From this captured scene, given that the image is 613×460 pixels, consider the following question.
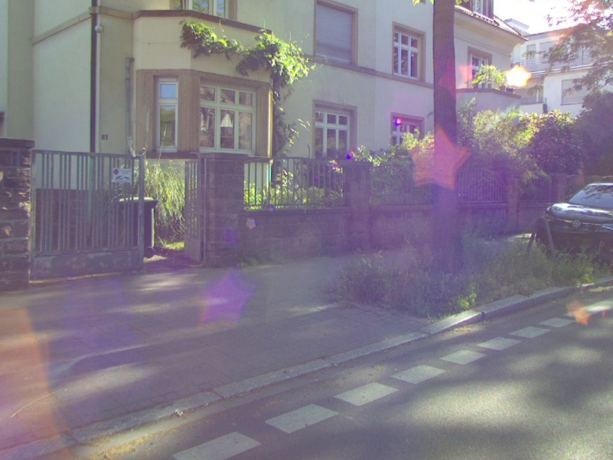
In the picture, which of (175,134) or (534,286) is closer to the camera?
(534,286)

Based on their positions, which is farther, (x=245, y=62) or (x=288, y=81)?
(x=288, y=81)

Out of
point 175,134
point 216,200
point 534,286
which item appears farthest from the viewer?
point 175,134

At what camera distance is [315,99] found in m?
17.6

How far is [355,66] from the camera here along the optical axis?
18873 millimetres

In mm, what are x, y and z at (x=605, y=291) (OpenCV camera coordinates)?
(4453, 865, 8768)

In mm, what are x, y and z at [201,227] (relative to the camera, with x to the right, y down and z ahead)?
(-1721, -48, 9349)

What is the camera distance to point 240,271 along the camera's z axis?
871 cm

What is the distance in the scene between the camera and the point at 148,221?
10.4 meters

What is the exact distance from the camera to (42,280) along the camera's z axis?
757 centimetres

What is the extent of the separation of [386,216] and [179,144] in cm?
500

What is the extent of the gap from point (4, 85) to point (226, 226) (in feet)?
33.0

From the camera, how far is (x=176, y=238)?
11.7 m

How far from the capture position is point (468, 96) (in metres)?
22.9

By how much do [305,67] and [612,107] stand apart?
18182mm

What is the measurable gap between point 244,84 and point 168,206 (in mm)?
4133

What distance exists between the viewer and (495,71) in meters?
23.2

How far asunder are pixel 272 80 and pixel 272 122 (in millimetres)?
1148

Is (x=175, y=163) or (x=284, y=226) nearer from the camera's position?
(x=284, y=226)

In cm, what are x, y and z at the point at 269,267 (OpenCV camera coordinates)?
(-59, 57, 906)

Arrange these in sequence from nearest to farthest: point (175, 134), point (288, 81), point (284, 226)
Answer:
point (284, 226) < point (175, 134) < point (288, 81)

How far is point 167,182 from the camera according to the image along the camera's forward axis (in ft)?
39.6

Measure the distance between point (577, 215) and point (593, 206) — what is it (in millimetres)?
708
